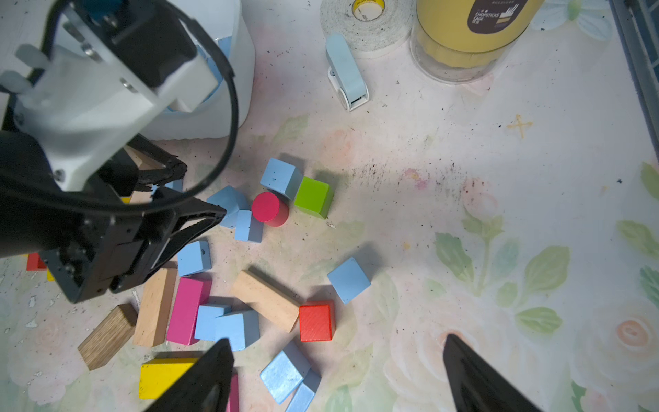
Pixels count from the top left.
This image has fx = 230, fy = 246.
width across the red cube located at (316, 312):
3 centimetres
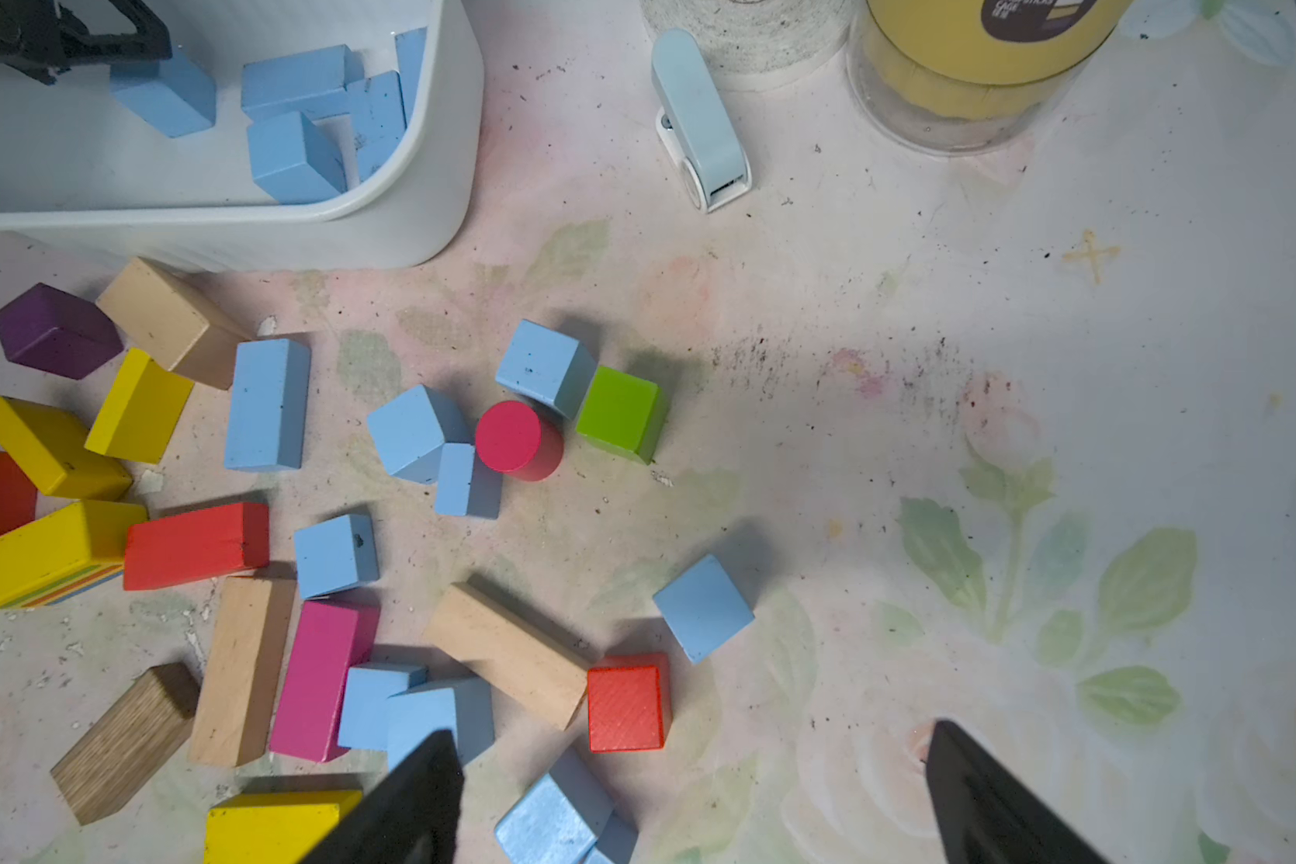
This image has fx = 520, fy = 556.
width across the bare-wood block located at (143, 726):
3 centimetres
